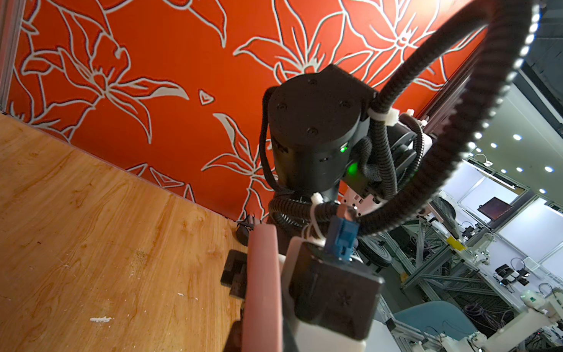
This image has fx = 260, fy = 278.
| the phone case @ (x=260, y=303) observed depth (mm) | 72 |
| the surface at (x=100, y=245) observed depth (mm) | 438 |
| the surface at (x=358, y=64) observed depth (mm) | 719 |
